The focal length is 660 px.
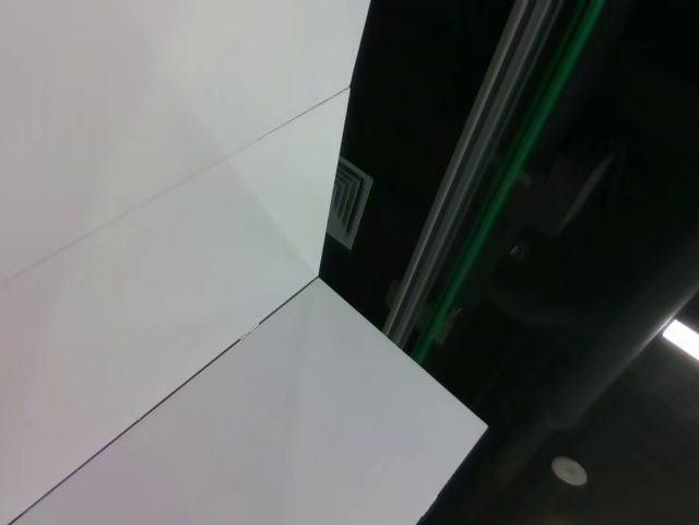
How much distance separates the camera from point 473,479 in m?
3.975

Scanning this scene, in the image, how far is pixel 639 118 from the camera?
213.9cm

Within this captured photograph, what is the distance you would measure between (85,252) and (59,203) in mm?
75

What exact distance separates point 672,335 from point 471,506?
1.961m

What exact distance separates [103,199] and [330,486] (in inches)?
21.43

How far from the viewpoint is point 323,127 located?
35.26 inches

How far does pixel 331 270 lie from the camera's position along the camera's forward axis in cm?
342.0

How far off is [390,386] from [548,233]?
168.7cm

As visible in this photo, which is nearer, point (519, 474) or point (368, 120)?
point (368, 120)

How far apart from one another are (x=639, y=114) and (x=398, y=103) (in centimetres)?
89.0

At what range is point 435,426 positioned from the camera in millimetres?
1069

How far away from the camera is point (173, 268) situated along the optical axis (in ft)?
2.612

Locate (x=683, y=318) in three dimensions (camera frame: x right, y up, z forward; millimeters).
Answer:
(1338, -206, 2640)

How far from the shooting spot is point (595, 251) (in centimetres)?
250.3

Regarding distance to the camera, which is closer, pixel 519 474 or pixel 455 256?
pixel 455 256

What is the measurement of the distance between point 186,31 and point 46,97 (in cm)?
14.2

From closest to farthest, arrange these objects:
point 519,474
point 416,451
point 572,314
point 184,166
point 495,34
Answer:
point 184,166 < point 416,451 < point 495,34 < point 572,314 < point 519,474

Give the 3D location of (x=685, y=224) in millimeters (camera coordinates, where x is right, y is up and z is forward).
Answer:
(1145, 139, 2244)

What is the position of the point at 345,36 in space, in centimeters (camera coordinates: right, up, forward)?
(0.4, 27.8, 81.0)

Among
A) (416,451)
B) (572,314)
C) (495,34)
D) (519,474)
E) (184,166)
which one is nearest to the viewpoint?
(184,166)

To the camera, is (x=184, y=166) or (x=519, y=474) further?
(x=519, y=474)

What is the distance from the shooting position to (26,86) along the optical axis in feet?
1.651

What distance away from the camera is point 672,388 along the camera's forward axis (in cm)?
298.8
